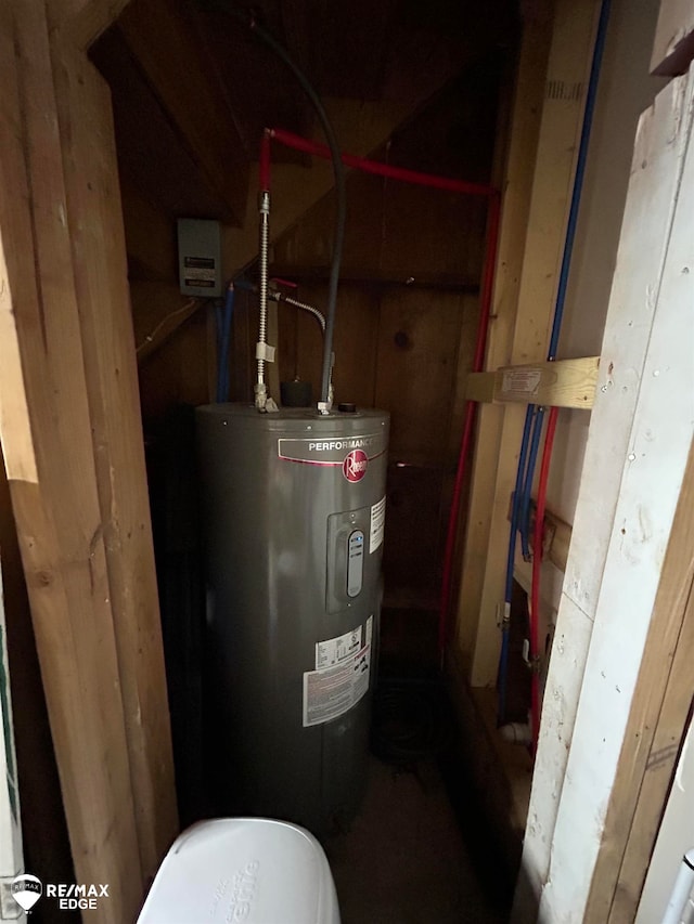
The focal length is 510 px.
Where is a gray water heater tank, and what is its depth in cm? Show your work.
Position in the image: (292, 606)
Endpoints: (288, 820), (292, 411)
Apparent span = sqrt((292 - 288)^2 + (820 - 411)^2) = 409 px
Physical span: about 103.6 cm
Distance from the camera = focal length * physical span / apparent span = 510 * 103.6 / 409 = 129.2 cm
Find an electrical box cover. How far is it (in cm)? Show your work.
Position in the image: (200, 257)
Endpoints: (195, 218), (203, 297)
Apparent span = sqrt((203 - 195)^2 + (297 - 218)^2) = 79 px
Physical span: about 24.4 cm
Distance from the camera = focal length * physical span / apparent span = 510 * 24.4 / 79 = 157.5 cm
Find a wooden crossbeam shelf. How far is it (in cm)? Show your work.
Position in the image: (538, 384)
Endpoints: (466, 388), (596, 380)
Apparent span = sqrt((596 - 466)^2 + (388 - 380)^2) = 130 px
Physical span: about 30.1 cm
Distance from the camera = focal length * physical span / apparent span = 510 * 30.1 / 130 = 118.1 cm
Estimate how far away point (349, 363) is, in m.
1.88
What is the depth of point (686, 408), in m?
0.74
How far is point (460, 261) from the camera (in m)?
1.78
